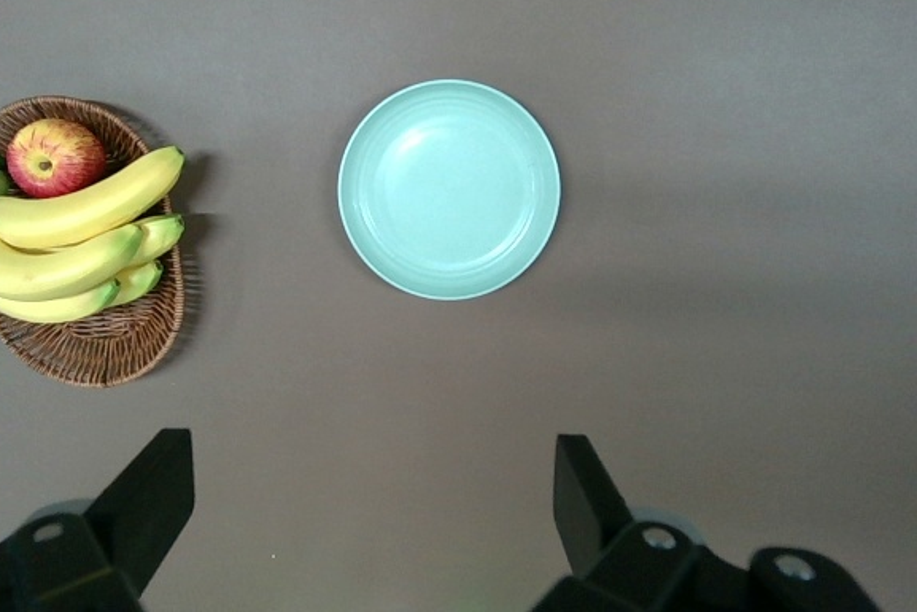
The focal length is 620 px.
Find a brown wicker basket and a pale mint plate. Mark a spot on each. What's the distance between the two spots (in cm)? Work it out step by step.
Brown wicker basket: pixel (110, 348), depth ≈ 61.6 cm
Pale mint plate: pixel (448, 178), depth ≈ 57.0 cm
Offset across the image ≈ 37.6 cm
Depth offset = 61.6 − 57.0 = 4.6 cm
Total distance = √(offset across the image² + depth offset²) = √(37.6² + 4.6²) = 37.9 cm
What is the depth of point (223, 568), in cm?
67.2
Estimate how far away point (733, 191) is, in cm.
56.4
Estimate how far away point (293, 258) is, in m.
0.600
